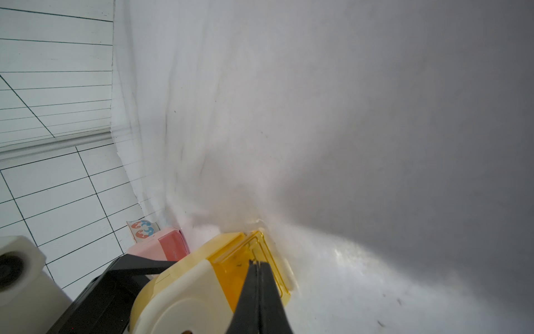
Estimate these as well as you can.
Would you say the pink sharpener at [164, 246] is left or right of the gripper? left
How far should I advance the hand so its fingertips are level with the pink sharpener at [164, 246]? approx. 0.145 meters
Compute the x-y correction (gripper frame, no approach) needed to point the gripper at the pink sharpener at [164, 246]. 0.151 meters to the left, 0.145 meters down
